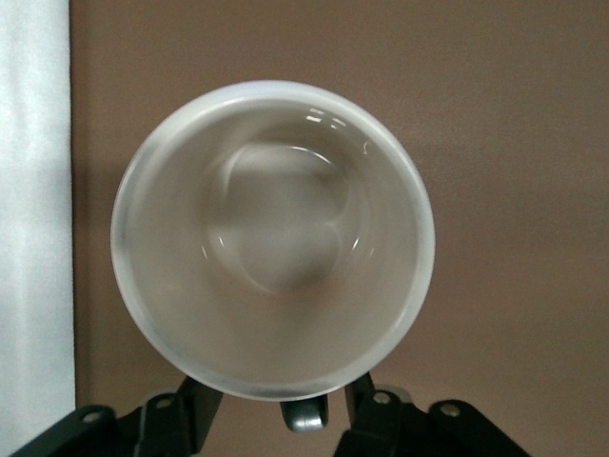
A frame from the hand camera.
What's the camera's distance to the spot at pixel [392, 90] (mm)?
193 mm.
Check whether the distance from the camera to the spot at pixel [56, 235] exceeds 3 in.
Yes
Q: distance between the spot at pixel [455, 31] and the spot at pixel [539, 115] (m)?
About 0.063 m, straight-line.
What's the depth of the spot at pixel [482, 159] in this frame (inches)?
About 7.8 in.
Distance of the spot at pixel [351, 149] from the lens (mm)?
It's 149 mm away.
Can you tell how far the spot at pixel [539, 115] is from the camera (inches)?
About 7.6 in.
